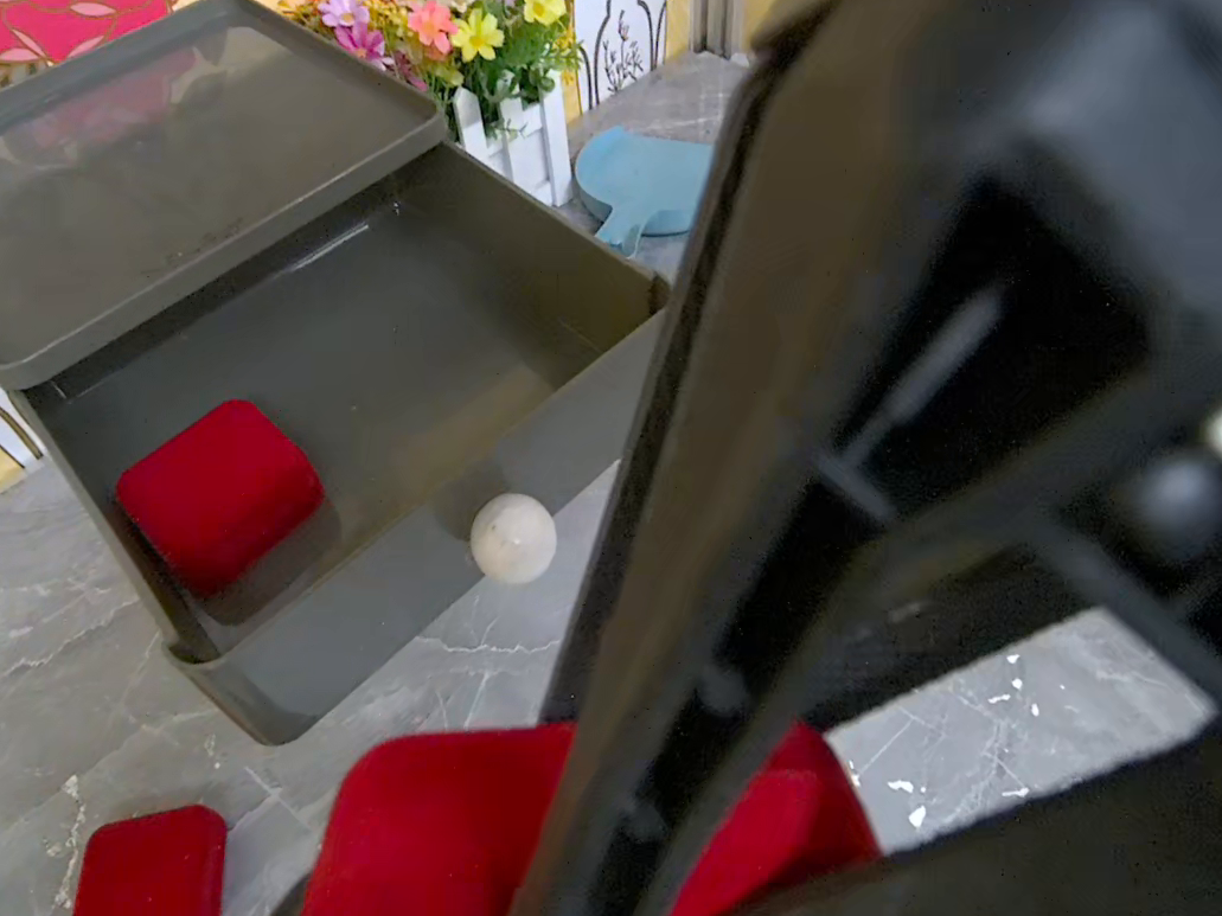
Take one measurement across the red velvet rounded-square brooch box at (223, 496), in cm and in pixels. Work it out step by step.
Real span ≈ 5.5 cm
Edges: (175, 436), (267, 550)
Apparent span = √((267 - 175)² + (550 - 436)²) = 146 px
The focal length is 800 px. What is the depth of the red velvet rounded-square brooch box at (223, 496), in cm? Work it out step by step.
Depth = focal length × real span / apparent span = 800 × 5.5 / 146 = 30.1 cm
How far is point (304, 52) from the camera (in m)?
0.396
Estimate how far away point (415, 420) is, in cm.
32.8
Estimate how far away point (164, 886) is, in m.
0.355
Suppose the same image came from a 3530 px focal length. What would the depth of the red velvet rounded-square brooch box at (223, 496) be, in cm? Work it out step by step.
Depth = focal length × real span / apparent span = 3530 × 5.5 / 146 = 133.0 cm
